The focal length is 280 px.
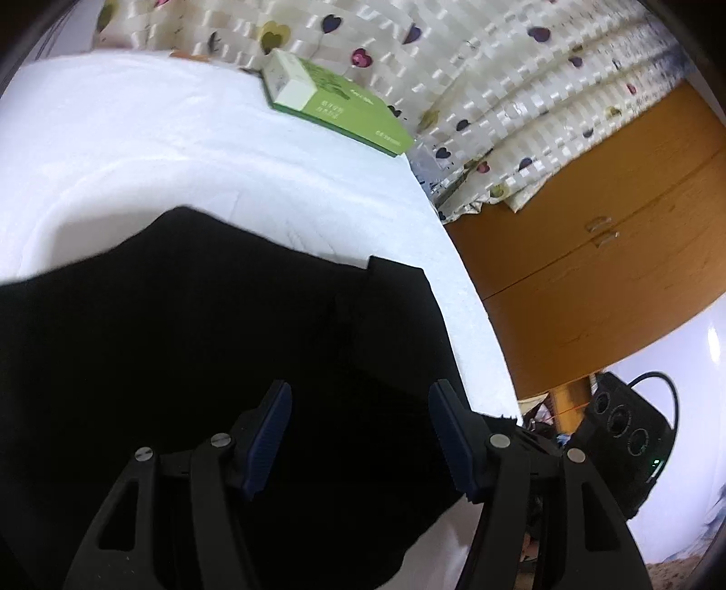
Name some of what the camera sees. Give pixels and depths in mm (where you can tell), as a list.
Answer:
- white bed [136,150]
- black pants [204,327]: 114 mm
- wooden wardrobe [612,254]

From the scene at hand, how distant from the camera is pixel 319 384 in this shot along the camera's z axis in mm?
148

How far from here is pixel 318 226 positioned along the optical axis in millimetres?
215

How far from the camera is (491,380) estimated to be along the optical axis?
310 mm

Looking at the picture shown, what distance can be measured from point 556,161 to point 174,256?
102.6 cm

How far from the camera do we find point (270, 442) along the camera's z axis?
85 millimetres

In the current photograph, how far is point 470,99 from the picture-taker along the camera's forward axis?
498mm

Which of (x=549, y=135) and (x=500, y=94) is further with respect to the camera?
(x=549, y=135)

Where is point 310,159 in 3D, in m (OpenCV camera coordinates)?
(-0.048, -0.155, 0.250)

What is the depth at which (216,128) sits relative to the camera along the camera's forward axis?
0.598ft

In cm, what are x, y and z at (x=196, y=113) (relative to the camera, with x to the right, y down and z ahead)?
(-14.7, -18.1, 17.2)

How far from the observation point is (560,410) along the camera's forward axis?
3.228 ft

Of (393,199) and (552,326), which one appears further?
(552,326)

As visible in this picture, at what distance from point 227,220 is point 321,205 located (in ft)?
0.307

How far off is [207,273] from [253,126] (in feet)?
0.623

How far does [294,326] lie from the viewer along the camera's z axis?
0.489 feet

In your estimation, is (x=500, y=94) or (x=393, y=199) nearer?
(x=393, y=199)

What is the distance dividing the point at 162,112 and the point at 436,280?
0.335 metres
